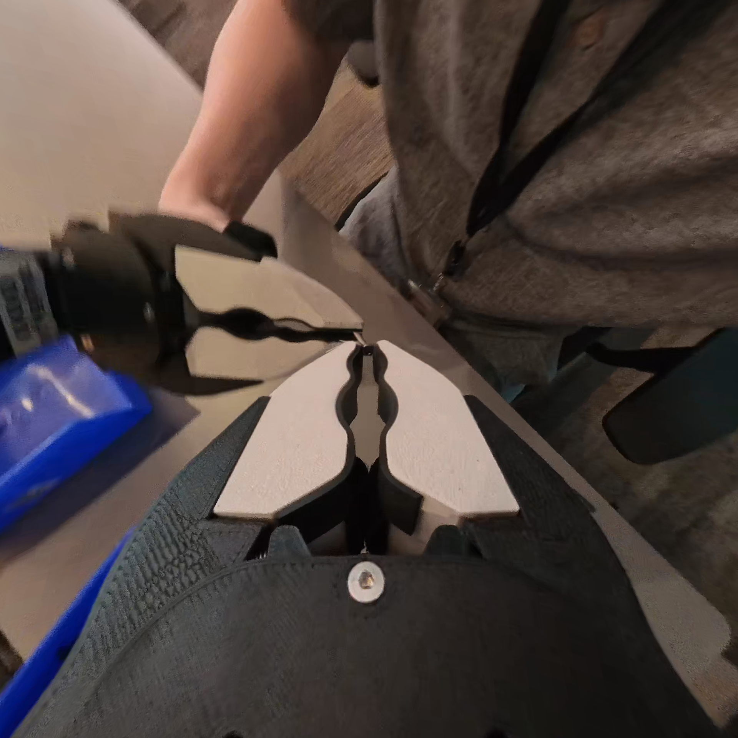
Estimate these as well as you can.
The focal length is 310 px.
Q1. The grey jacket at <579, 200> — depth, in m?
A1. 0.205

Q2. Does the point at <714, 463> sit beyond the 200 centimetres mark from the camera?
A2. No.

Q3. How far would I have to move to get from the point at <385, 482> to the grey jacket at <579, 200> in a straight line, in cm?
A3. 23.6

